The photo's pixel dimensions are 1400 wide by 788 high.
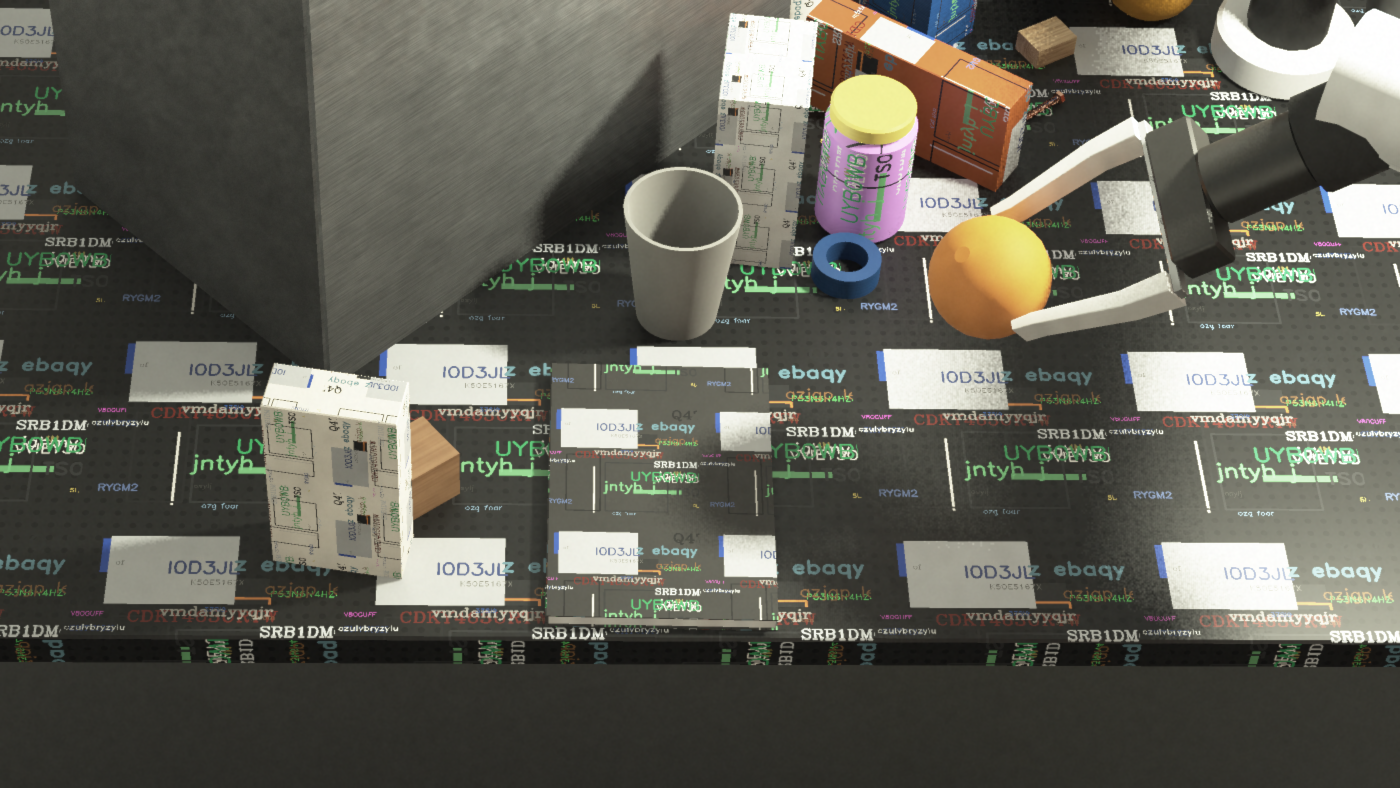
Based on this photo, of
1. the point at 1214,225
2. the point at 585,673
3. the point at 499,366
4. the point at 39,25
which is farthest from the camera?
the point at 585,673

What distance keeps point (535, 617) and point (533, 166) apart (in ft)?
1.18

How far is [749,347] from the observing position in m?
2.19

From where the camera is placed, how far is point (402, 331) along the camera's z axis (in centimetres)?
217.5

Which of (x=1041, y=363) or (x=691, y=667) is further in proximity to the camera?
(x=691, y=667)

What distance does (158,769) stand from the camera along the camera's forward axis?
281.1 cm

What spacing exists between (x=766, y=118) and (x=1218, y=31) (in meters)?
0.48

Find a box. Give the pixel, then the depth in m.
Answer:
(765, 131), 2.146 m

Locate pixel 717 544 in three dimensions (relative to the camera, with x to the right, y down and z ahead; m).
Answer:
(0.012, 0.104, 2.051)

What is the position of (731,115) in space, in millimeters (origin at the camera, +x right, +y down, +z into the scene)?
(23, -200, 2138)

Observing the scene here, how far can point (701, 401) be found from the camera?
213.9cm

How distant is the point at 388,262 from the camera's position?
2.11 metres

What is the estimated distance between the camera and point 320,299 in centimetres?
207.7

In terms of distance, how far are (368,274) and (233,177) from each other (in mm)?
116

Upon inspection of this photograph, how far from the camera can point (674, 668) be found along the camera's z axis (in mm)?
2923

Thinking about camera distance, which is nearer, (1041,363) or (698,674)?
(1041,363)

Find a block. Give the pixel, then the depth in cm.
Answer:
(1046,42), 241.2 cm

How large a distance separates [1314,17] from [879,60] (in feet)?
1.19

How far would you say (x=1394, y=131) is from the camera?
183.6 centimetres
